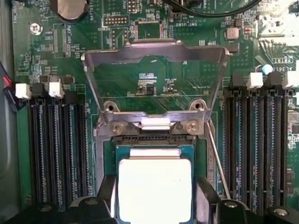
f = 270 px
1. How far from the cpu near (154, 193) is point (230, 212)?
4.9 centimeters
2. Please tell me the depth of the cpu near (154, 193) as seen from the camera.
14.1 centimeters
3. What's the depth to point (188, 78)?
17.0 centimeters
